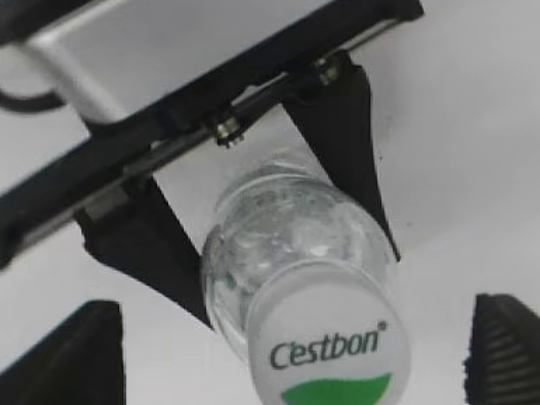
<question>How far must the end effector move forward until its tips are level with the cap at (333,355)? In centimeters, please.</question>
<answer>0.9 centimeters.</answer>
